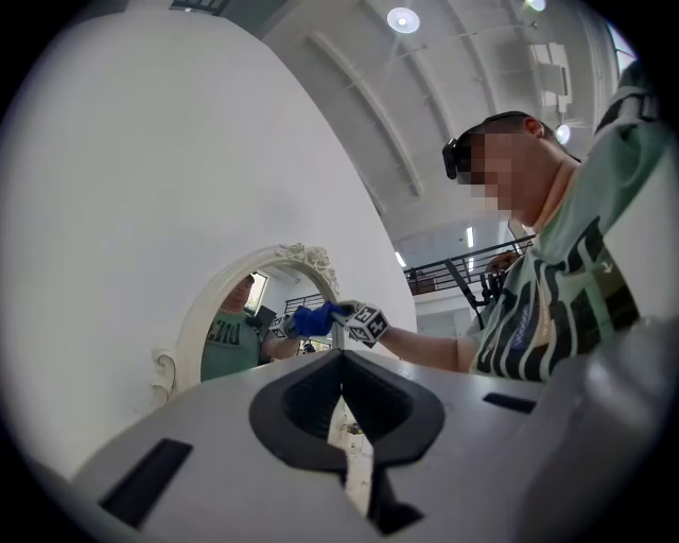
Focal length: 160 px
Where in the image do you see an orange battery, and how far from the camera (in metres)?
not in this picture

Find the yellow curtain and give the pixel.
yellow curtain not found

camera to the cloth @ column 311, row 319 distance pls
~0.50 m

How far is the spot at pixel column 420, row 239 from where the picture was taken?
~5.30 m

